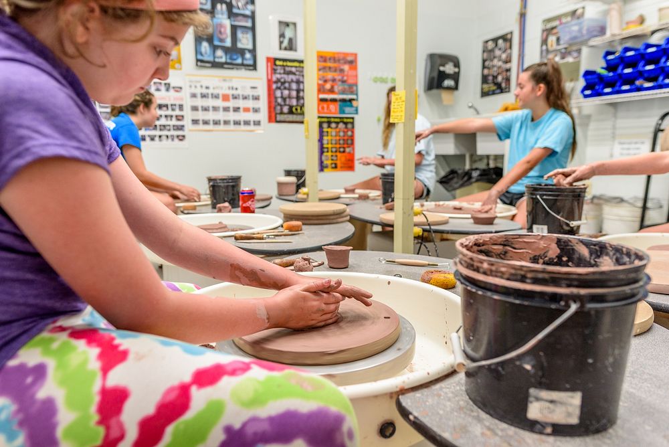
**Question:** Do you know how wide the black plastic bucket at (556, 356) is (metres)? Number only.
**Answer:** 0.277

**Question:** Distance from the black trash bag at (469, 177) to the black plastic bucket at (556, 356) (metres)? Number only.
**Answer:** 3.468

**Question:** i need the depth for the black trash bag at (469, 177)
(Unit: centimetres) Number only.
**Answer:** 416.1

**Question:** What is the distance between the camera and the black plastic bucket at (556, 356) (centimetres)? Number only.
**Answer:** 79.7

